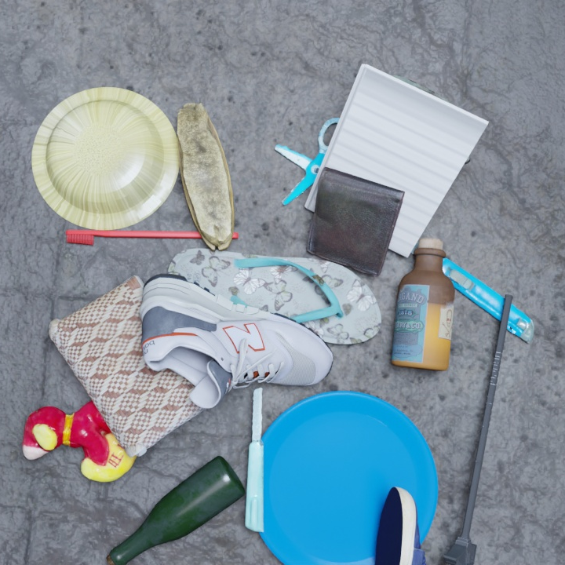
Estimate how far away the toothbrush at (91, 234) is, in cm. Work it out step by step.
Opposite edges: (65, 236), (201, 236)
True size across the line of sight ~ 16.8 cm
Size in the image = 201 - 65 = 136 px
Focal length ~ 720 px
Distance = focal length * true size / size in the image = 720 * 16.8 / 136 = 88.9 cm
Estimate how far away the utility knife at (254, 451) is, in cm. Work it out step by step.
Opposite edges: (254, 390), (254, 531)
True size across the line of sight ~ 16.5 cm
Size in the image = 531 - 390 = 141 px
Distance = focal length * true size / size in the image = 720 * 16.5 / 141 = 84.3 cm
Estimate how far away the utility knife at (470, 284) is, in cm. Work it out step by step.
Opposite edges: (420, 240), (532, 338)
True size across the line of sight ~ 18.6 cm
Size in the image = sqrt((532 - 420)**2 + (338 - 240)**2) = 149 px
Distance = focal length * true size / size in the image = 720 * 18.6 / 149 = 89.9 cm
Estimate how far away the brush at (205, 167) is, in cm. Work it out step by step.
Opposite edges: (192, 103), (219, 250)
True size across the line of sight ~ 18.4 cm
Size in the image = sqrt((219 - 192)**2 + (250 - 103)**2) = 149 px
Distance = focal length * true size / size in the image = 720 * 18.4 / 149 = 88.9 cm
